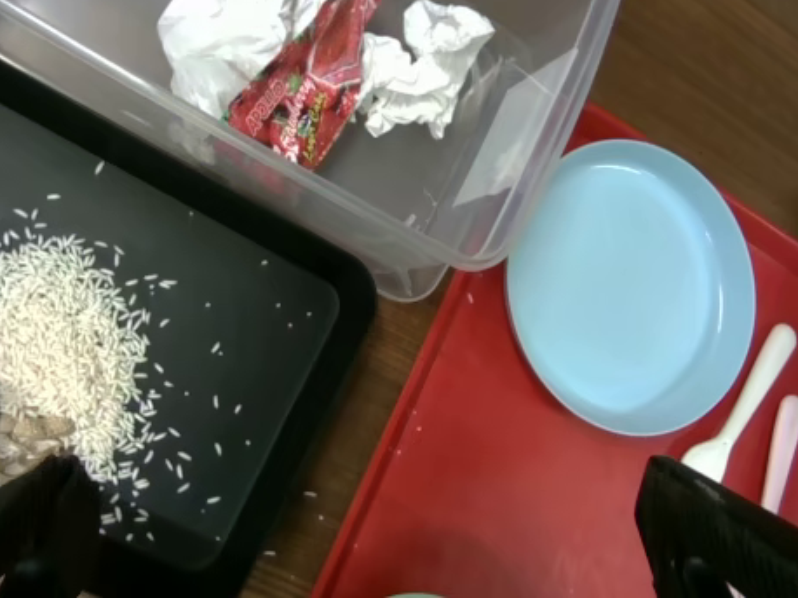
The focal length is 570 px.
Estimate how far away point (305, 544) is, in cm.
30.0
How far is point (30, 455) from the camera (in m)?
0.266
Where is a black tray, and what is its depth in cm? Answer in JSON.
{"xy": [272, 295], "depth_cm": 30.9}
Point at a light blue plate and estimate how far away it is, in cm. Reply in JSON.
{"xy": [629, 264], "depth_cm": 37.0}
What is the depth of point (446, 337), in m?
0.333
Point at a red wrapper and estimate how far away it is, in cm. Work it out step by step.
Pixel: (291, 110)
Opposite edges: (294, 40), (356, 97)
Apparent size = sqrt((356 - 294)^2 + (97 - 40)^2) = 84 px
Real size: about 4.3 cm
Depth = focal length * real size / apparent size = 570 * 4.3 / 84 = 29.2 cm
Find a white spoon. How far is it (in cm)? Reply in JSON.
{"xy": [706, 457], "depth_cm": 36.1}
